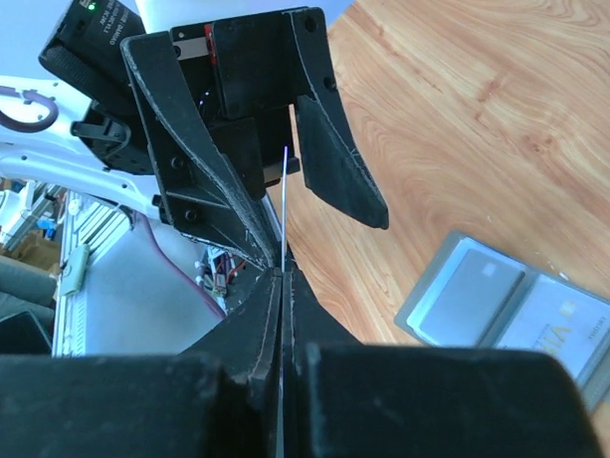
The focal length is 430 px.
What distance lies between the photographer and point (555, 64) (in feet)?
1.357

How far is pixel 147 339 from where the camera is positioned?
2.159 ft

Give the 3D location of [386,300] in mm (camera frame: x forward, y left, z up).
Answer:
(429, -80, -70)

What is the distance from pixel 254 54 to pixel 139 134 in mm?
142

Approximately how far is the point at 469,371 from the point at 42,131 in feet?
1.358

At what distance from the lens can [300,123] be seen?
24.3cm

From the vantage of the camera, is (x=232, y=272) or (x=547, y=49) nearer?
(x=547, y=49)

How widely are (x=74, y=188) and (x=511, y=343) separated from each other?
46.3 cm

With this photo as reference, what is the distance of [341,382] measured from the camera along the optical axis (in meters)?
0.033

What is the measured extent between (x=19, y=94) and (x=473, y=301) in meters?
0.424

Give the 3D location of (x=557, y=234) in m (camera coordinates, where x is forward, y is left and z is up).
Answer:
(0.356, -0.204, -0.004)

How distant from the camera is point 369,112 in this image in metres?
0.546

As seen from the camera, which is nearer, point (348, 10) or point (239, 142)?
point (239, 142)

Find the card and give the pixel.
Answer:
(285, 188)

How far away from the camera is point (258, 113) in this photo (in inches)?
9.30

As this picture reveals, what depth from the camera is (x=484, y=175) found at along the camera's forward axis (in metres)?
0.415

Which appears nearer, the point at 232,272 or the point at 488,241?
the point at 488,241

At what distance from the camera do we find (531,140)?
15.71 inches
